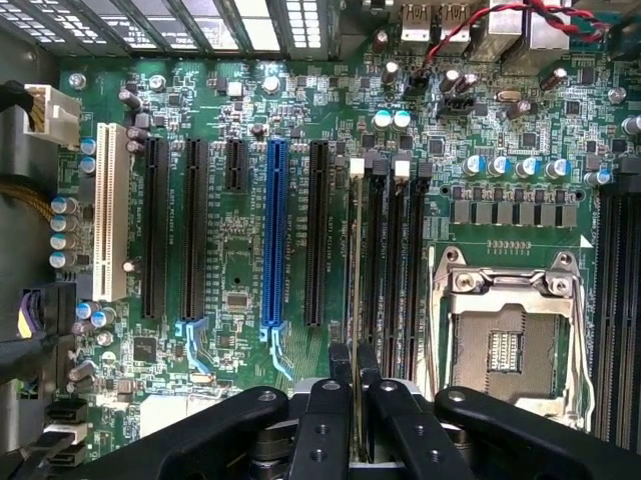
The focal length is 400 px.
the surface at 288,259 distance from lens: 7.8 inches.
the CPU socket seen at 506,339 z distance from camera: 7.6 inches.
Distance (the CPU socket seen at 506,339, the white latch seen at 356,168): 4.4 inches.
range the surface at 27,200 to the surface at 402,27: 7.7 inches.
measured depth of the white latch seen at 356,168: 7.0 inches.
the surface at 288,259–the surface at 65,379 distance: 5.1 inches.
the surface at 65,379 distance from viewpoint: 7.8 inches.
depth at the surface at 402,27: 7.1 inches.
